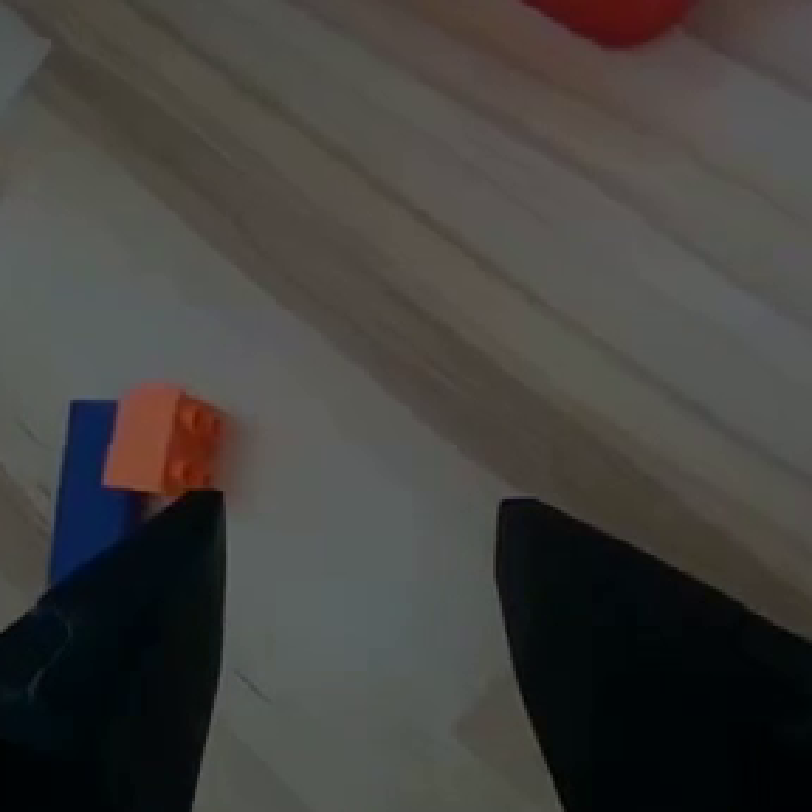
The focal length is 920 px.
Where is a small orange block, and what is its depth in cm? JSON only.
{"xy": [167, 427], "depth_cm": 27.2}
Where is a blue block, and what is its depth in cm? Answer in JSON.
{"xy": [97, 511], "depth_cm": 29.0}
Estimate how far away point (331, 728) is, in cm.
27.1
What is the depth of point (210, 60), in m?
0.33
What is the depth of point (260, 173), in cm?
31.6
